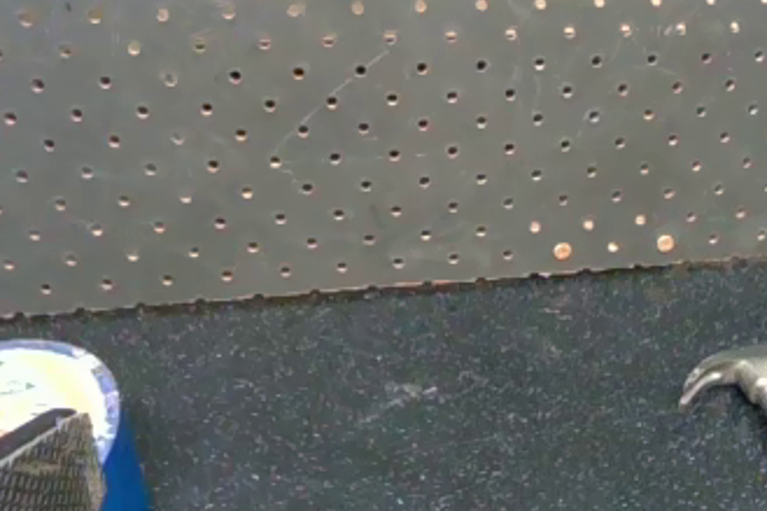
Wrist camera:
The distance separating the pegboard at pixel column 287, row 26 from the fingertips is 23.8 centimeters.
